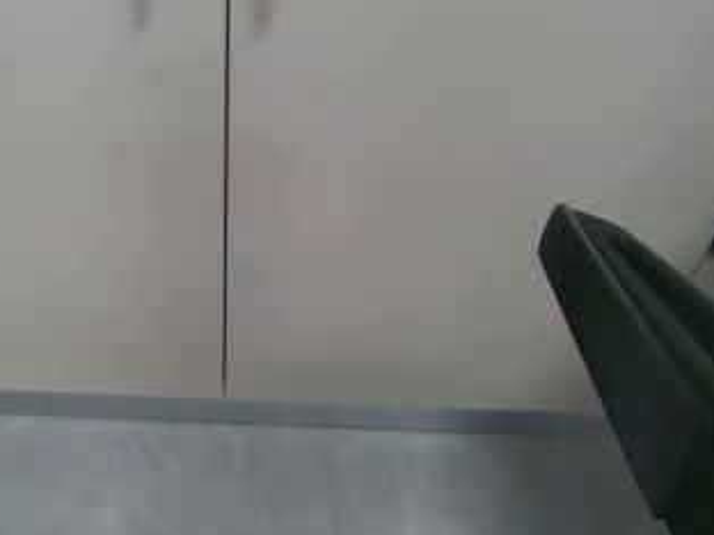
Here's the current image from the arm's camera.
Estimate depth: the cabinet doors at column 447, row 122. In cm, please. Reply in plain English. In camera coordinates, the cabinet doors at column 447, row 122 has a depth of 53.6 cm.
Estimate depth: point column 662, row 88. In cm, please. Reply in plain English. In camera coordinates, point column 662, row 88 has a depth of 53.5 cm.
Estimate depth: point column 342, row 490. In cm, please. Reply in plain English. In camera coordinates, point column 342, row 490 has a depth of 78.6 cm.
